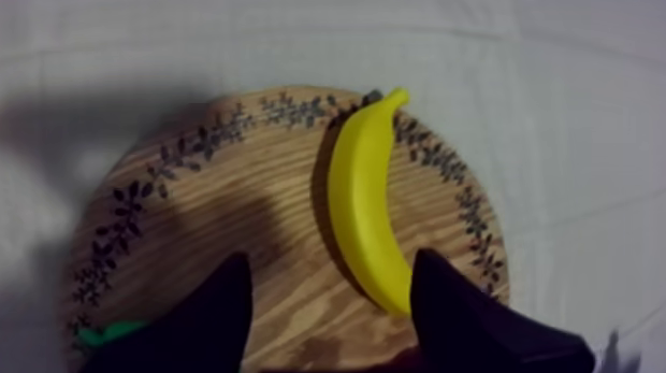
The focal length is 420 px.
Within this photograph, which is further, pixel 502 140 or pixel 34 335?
pixel 502 140

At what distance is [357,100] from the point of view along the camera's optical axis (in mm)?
281

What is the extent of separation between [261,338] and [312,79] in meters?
0.179

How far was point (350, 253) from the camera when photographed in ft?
0.840

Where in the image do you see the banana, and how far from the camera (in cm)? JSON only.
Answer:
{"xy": [366, 214], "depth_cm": 24.8}

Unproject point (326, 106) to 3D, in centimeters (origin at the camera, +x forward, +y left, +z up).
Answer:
(27.2, 0.5, 5.2)

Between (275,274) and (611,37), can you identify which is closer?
(275,274)

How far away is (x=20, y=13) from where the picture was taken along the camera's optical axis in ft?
0.681

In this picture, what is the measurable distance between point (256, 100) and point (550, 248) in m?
0.294

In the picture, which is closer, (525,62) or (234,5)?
(234,5)

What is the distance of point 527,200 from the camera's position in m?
0.346

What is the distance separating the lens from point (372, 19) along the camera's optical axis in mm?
305

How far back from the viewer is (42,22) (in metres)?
0.214

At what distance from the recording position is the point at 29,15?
0.210 meters

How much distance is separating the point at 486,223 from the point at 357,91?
0.482ft

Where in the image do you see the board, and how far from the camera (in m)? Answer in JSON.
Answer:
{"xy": [214, 210], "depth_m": 0.247}

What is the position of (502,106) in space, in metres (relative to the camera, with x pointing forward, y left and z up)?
(0.345, -0.151, 0.071)

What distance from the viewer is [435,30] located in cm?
32.7

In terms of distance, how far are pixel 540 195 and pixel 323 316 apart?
0.228m
